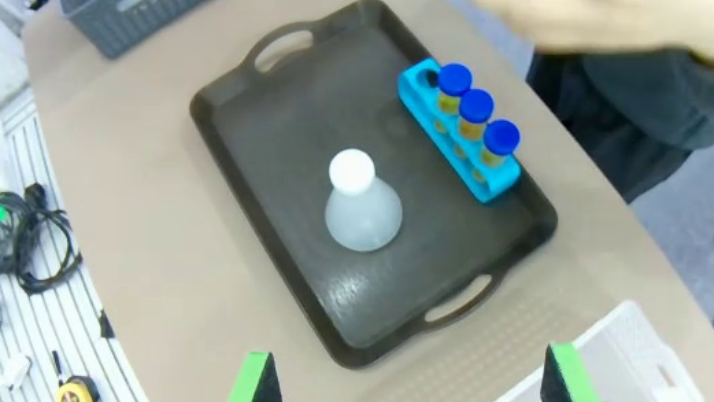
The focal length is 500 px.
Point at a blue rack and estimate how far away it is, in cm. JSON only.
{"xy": [487, 181], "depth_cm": 50.7}
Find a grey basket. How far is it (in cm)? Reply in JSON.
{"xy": [118, 15], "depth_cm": 56.4}
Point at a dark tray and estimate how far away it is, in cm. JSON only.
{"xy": [273, 126], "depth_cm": 58.6}
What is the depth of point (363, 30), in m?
0.627
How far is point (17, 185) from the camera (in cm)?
70.7
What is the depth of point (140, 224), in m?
0.555
